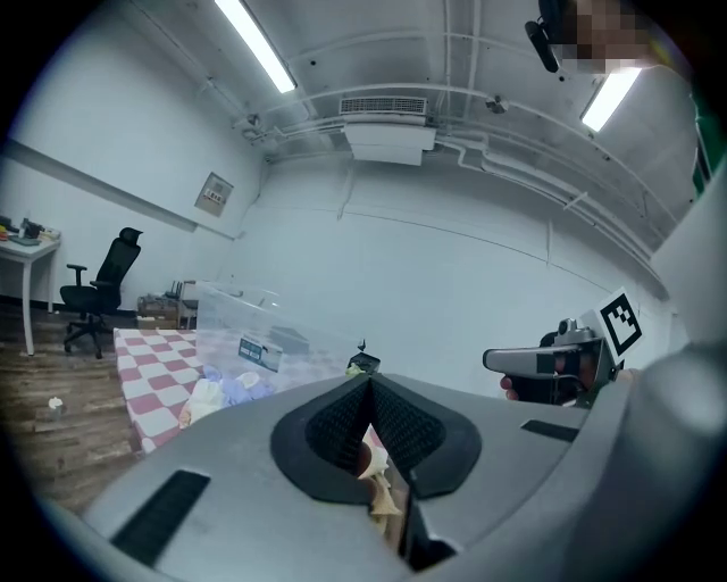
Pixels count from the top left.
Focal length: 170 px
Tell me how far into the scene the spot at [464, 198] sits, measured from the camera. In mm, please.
1729
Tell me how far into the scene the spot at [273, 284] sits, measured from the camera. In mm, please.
2118
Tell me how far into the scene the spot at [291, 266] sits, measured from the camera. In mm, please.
2089
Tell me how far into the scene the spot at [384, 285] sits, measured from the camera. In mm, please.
1801
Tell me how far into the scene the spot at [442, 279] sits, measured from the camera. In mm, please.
1681
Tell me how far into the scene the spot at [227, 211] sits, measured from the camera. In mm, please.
2100
